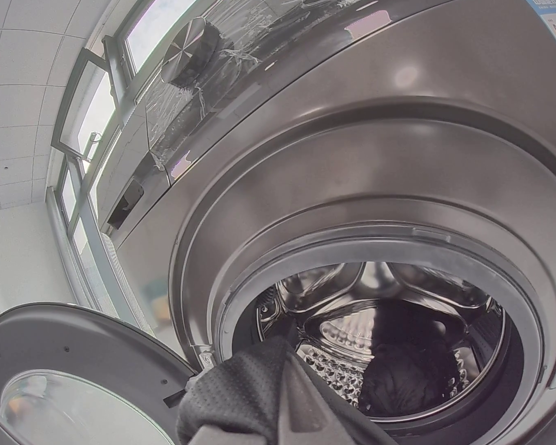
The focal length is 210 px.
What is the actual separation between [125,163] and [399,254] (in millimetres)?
274

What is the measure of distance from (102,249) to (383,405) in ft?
8.88

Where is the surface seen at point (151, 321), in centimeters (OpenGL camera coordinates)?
(-19.8, -15.3, -27.8)

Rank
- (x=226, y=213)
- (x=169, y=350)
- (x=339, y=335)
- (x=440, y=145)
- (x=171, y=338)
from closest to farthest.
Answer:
(x=440, y=145) → (x=226, y=213) → (x=169, y=350) → (x=171, y=338) → (x=339, y=335)

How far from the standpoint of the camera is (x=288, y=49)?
0.358 ft

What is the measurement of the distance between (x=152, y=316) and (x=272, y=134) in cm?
30.6

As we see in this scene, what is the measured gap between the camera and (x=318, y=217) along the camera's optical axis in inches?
5.38

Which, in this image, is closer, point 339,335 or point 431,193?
point 431,193

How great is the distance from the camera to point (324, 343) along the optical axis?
46.4 centimetres

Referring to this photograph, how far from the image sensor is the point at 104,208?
250 mm

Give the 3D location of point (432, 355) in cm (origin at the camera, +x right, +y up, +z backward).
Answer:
(25.9, -21.2, -26.6)

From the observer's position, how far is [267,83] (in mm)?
121

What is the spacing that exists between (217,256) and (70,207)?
3447mm

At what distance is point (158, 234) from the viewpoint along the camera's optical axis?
0.21 metres

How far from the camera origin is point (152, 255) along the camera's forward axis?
0.22 metres

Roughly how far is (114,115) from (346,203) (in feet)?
6.96

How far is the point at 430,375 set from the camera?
9.61 inches

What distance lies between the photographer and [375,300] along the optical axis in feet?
1.31

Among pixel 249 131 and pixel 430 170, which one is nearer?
pixel 430 170

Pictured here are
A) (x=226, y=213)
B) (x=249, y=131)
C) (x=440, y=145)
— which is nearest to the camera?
(x=440, y=145)

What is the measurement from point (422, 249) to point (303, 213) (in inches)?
2.98

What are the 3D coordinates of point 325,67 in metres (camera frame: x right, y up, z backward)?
(0.028, 0.089, -0.106)

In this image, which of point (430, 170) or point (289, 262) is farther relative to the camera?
point (289, 262)
